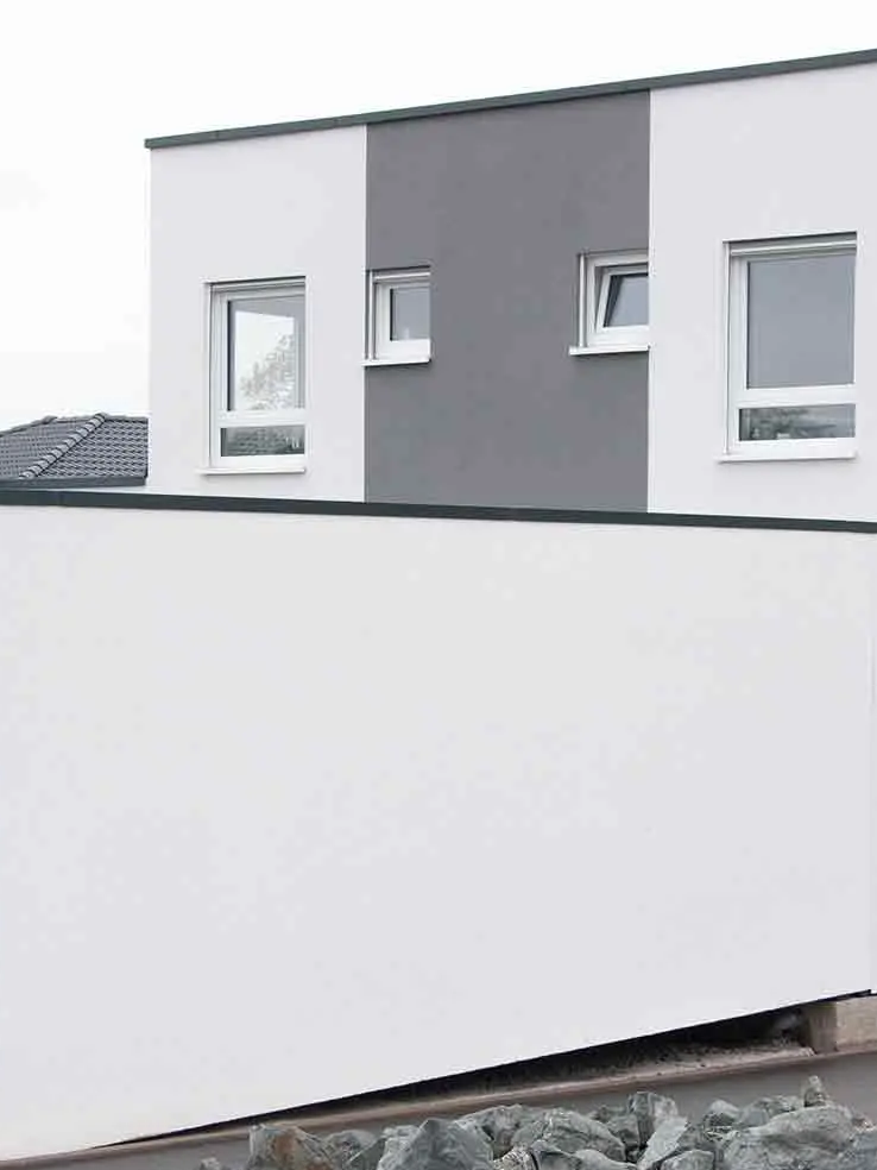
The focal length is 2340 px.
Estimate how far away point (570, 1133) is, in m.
7.68
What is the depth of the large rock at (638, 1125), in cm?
805.5
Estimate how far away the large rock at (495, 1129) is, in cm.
777.7
